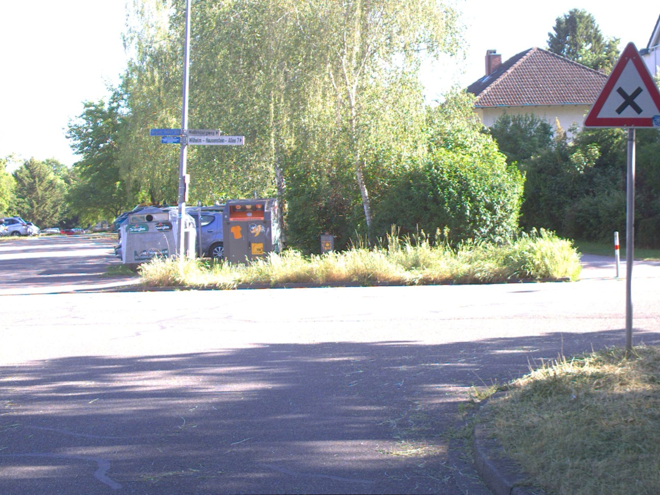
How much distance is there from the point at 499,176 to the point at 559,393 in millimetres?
24491

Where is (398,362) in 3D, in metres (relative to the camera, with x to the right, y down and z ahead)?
(0.69, 1.15, 14.20)

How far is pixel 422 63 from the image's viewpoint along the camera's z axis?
3649 cm

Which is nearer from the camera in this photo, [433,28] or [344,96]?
[344,96]

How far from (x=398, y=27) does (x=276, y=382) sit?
2284cm

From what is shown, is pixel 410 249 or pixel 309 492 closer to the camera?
pixel 309 492

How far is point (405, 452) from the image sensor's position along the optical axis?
30.3ft

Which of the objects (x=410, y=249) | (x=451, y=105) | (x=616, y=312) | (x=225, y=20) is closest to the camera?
(x=616, y=312)

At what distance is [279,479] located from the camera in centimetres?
830

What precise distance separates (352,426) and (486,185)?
24.3m

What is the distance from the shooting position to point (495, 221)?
3405 cm

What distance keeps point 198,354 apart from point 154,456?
618 cm

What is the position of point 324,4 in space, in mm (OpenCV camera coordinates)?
(-141, -5881, 34472)

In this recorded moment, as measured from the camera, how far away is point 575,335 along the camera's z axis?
54.2 ft

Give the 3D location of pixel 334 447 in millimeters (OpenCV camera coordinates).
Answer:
(31, 1331, 9463)

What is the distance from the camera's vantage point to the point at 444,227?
34.3 metres

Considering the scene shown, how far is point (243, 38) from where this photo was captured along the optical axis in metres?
38.3

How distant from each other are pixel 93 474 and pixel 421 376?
5.19 metres

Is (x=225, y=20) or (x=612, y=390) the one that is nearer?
(x=612, y=390)

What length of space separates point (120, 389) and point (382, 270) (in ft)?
58.2

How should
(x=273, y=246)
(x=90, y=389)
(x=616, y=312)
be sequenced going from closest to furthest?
1. (x=90, y=389)
2. (x=616, y=312)
3. (x=273, y=246)

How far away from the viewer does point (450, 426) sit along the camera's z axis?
401 inches

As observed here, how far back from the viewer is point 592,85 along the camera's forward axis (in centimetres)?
7110
